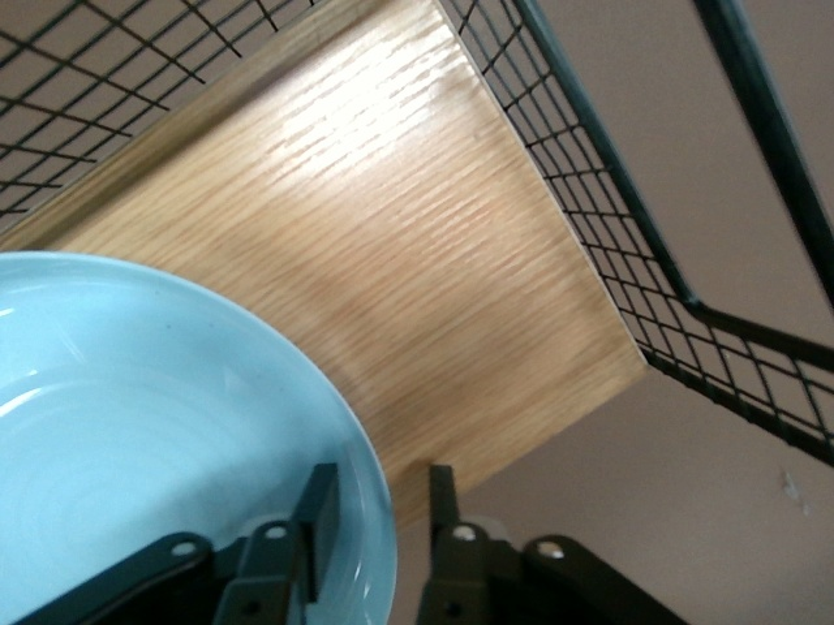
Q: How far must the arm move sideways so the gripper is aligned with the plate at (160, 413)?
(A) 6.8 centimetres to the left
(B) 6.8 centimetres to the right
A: (A)
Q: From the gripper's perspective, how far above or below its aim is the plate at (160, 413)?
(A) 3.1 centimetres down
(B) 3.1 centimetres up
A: (B)
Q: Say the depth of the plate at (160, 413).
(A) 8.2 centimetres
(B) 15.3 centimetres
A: (B)
